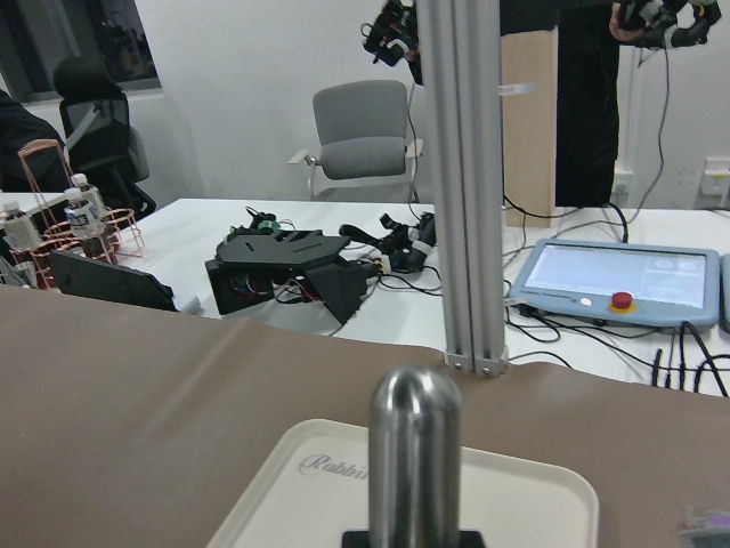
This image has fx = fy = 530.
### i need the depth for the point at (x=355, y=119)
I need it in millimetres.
That's 2420 millimetres.

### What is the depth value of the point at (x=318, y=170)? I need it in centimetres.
I'd say 264.2 centimetres.

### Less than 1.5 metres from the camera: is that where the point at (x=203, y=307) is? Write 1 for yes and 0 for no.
1

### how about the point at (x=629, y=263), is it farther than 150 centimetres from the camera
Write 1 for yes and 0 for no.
0

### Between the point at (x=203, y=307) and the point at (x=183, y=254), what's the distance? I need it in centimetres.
They're about 30.1 centimetres apart.

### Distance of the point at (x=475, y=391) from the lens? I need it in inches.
I'd say 23.0 inches.

